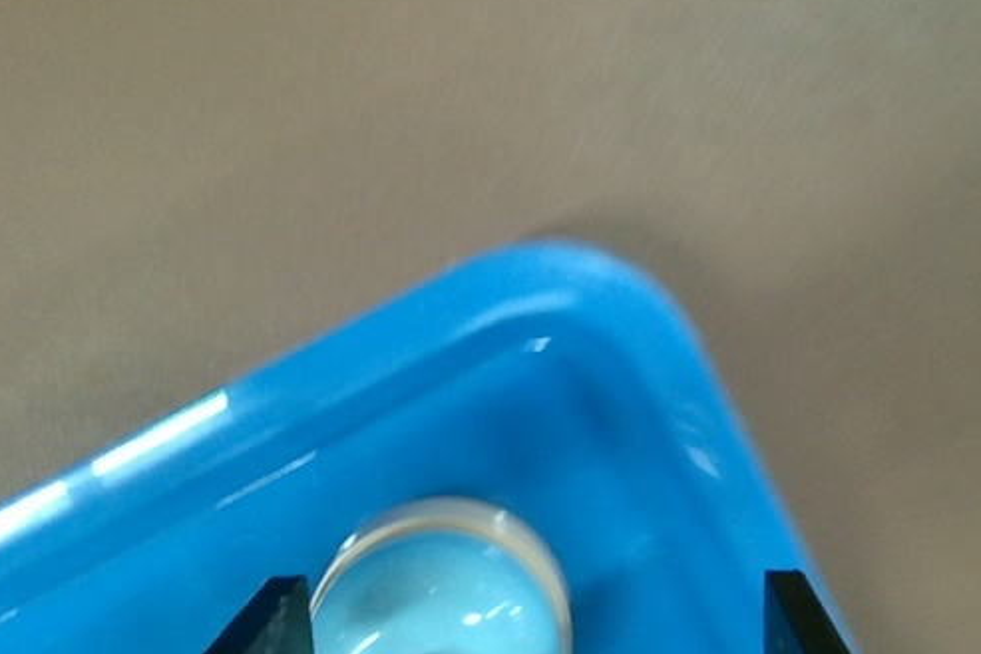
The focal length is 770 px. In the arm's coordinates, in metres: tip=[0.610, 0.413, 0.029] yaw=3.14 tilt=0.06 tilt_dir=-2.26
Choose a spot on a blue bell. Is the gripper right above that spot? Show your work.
Blue bell: at (434, 651)
Where the gripper would land: (538, 555)
Offset right in the picture ≈ -0.021 m
Offset up in the picture ≈ -0.012 m
Picture right, in the arm's axes = (cos(yaw), sin(yaw)) = (cos(3.14), sin(3.14)) = (-1.000, 0.002)
Picture up, in the arm's axes = (-sin(yaw), cos(yaw)) = (-0.002, -1.000)
Move = offset right × picture right + offset up × picture up = -0.021 × (-1.000, 0.002) + (-0.012) × (-0.002, -1.000) = (0.021, 0.012) m
New position = tip + move = (0.610, 0.413) + (0.021, 0.012) = (0.631, 0.425) m
Distance to move = √(0.021² + 0.012²) = 0.024 m
Lined up (within 0.02 m)? 0.024 ≥ 0.02, so no
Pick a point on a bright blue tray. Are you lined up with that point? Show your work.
Bright blue tray: at (623, 352)
Where the gripper would land: (538, 555)
Offset right in the picture ≈ 0.020 m
Offset up in the picture ≈ 0.049 m
Picture right, in the arm's axes = (cos(yaw), sin(yaw)) = (cos(3.14), sin(3.14)) = (-1.000, 0.002)
Picture up, in the arm's axes = (-sin(yaw), cos(yaw)) = (-0.002, -1.000)
Move = offset right × picture right + offset up × picture up = 0.020 × (-1.000, 0.002) + 0.049 × (-0.002, -1.000) = (-0.020, -0.049) m
New position = tip + move = (0.610, 0.413) + (-0.020, -0.049) = (0.590, 0.364) m
Distance to move = √((-0.020)² + (-0.049)²) = 0.053 m
Lined up (within 0.02 m)? 0.053 ≥ 0.02, so no
